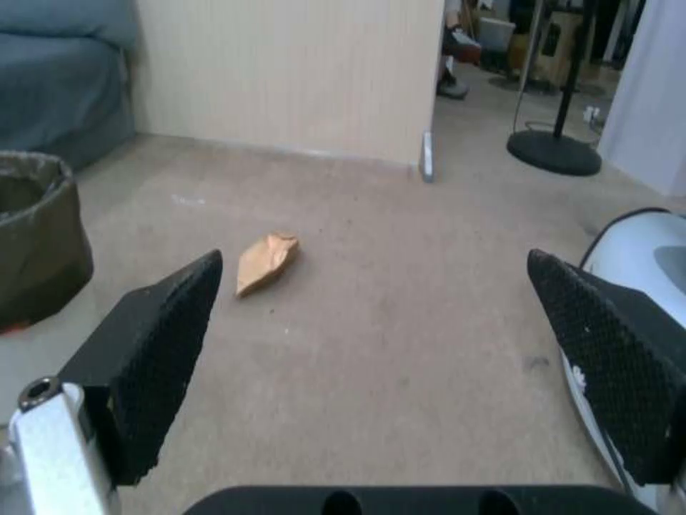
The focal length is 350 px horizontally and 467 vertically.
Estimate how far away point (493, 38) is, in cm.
351.2
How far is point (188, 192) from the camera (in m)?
1.11
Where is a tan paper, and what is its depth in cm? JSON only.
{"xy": [268, 258], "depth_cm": 80.0}
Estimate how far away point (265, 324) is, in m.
0.71
